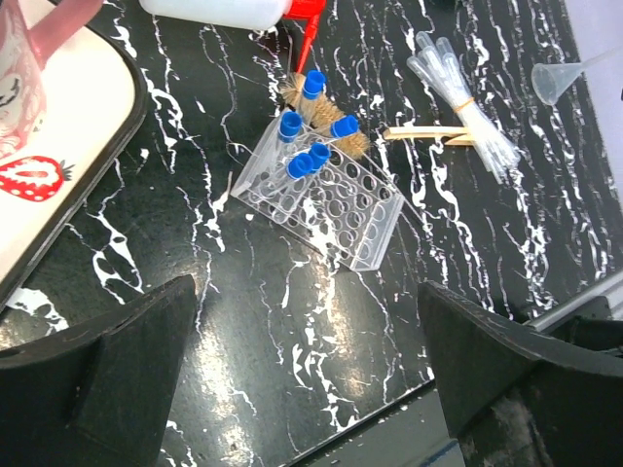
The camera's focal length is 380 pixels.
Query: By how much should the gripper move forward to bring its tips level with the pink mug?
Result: Around 106 millimetres
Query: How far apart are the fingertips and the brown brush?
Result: Around 228 millimetres
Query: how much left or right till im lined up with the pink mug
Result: Left by 139 millimetres
